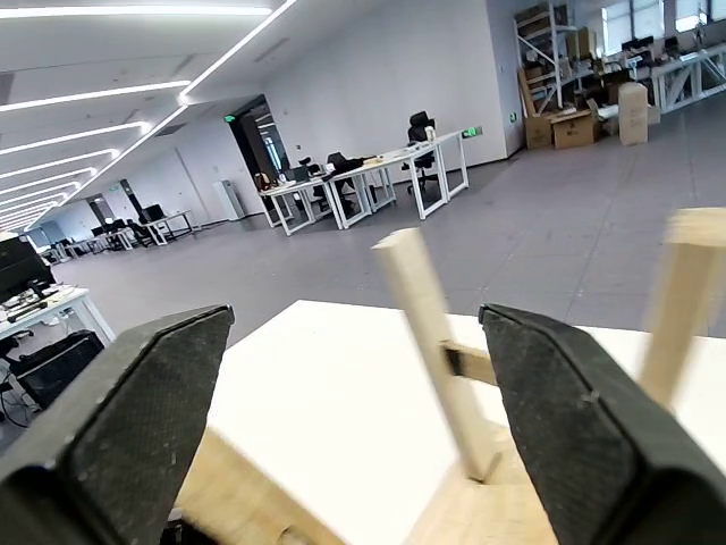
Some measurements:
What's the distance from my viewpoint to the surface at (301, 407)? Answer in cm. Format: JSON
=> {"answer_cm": 47.4}
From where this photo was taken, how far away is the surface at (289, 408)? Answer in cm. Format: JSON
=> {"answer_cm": 48.0}
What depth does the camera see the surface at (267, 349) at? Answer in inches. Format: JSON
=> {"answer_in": 25.5}
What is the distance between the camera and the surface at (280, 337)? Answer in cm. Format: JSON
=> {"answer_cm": 67.1}
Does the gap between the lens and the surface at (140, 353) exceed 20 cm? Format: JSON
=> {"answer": false}
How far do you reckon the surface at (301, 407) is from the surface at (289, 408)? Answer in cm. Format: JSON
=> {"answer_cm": 1.8}
